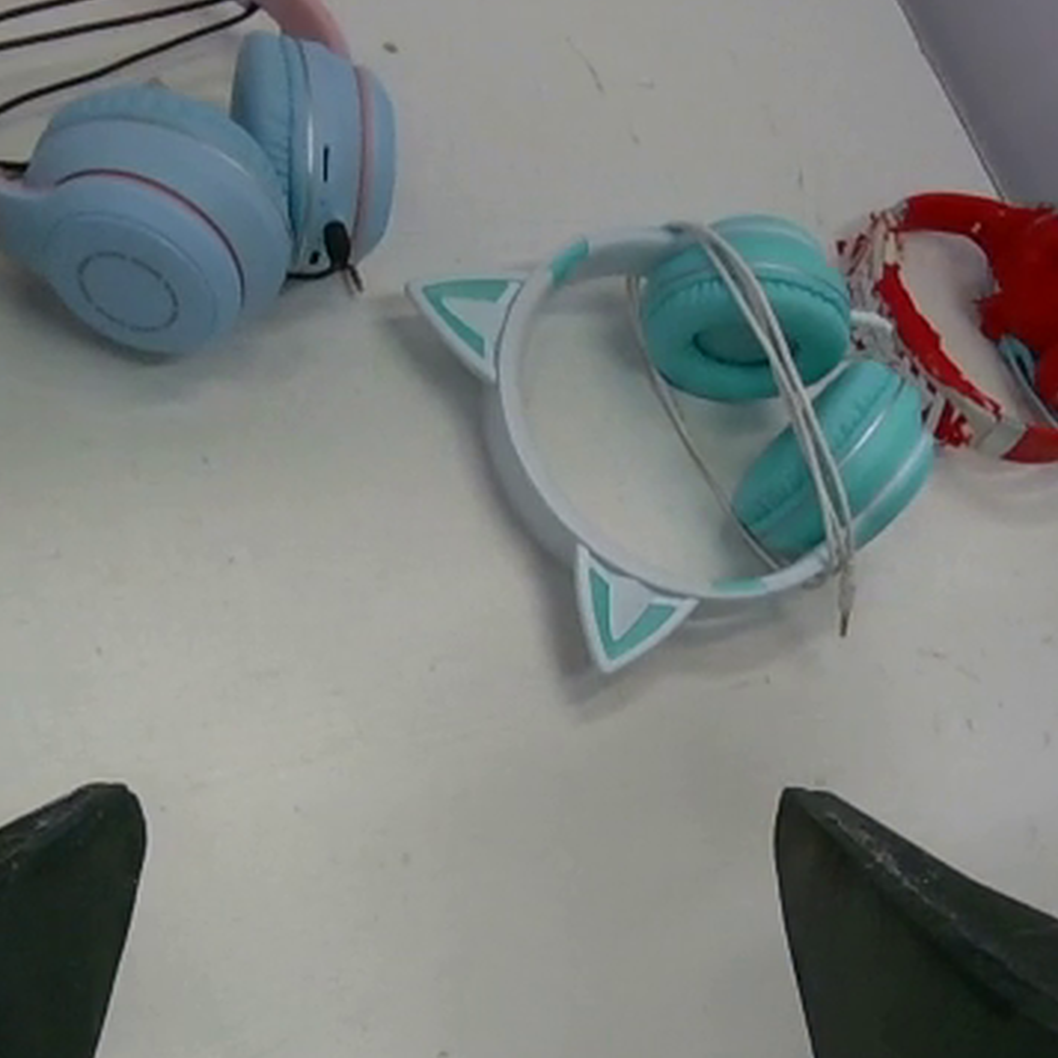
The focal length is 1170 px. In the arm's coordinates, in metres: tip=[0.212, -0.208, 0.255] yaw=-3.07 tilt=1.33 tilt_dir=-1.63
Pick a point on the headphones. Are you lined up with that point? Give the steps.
Headphones: at (827, 459)
Where the gripper would land if lowered straight down: (121, 1024)
Offset right in the picture ≈ 0.228 m
Offset up in the picture ≈ 0.219 m
Picture right, in the arm's axes = (cos(yaw), sin(yaw)) = (cos(-3.07), sin(-3.07)) = (-0.997, -0.072)
Picture up, in the arm's axes = (-sin(yaw), cos(yaw)) = (0.072, -0.997)
Move = offset right × picture right + offset up × picture up = 0.228 × (-0.997, -0.072) + 0.219 × (0.072, -0.997) = (-0.212, -0.235) m
Target = tip + move = (0.212, -0.208) + (-0.212, -0.235) = (0.000, -0.443) m
Distance to move = √((-0.212)² + (-0.235)²) = 0.316 m
Lined up (within 0.02 m)? 0.316 ≥ 0.02, so no
